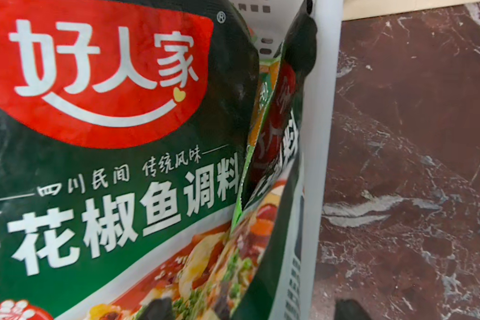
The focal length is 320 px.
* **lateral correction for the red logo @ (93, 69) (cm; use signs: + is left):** 7
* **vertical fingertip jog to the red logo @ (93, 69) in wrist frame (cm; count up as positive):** 5
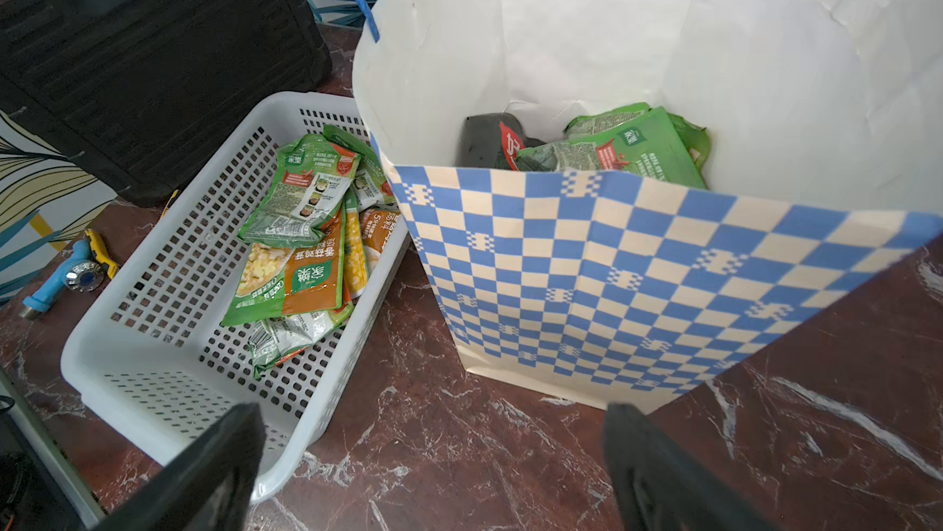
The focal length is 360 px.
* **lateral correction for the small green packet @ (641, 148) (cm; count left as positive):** -20
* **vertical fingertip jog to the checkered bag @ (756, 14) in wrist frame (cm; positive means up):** 9
